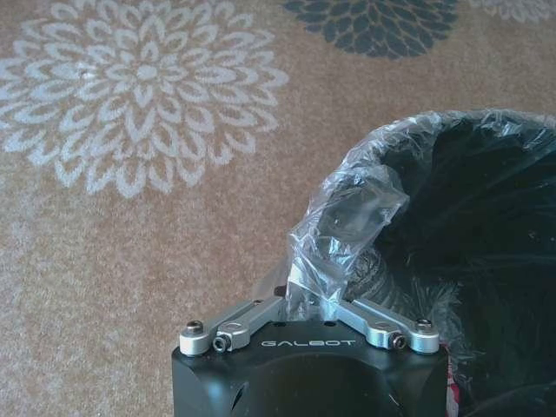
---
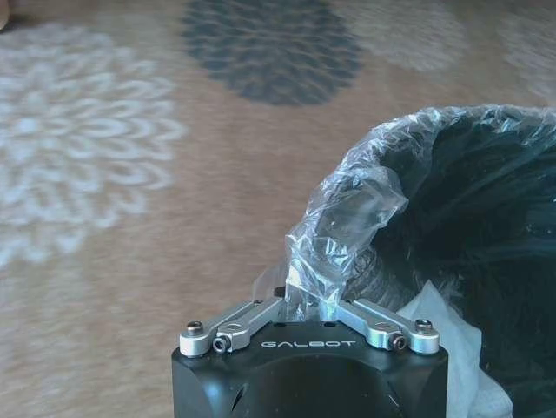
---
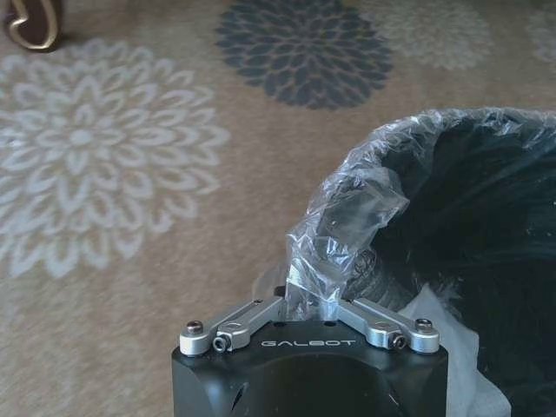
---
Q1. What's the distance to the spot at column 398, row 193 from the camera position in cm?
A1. About 16.8 centimeters

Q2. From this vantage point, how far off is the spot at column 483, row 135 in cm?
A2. About 19.6 centimeters

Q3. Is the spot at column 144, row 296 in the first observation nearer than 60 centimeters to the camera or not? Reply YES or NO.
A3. YES

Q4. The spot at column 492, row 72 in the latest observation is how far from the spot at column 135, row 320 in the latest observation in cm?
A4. About 88.3 centimeters

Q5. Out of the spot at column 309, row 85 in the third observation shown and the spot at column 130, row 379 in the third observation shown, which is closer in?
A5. The spot at column 130, row 379 in the third observation shown

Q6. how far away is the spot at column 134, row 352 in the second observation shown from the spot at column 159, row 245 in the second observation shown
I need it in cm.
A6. About 14.0 centimeters

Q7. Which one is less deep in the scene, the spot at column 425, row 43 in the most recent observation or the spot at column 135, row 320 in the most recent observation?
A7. The spot at column 135, row 320 in the most recent observation

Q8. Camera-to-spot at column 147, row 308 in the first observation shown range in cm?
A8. About 41.4 centimeters

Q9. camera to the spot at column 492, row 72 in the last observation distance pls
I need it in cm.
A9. About 77.7 centimeters

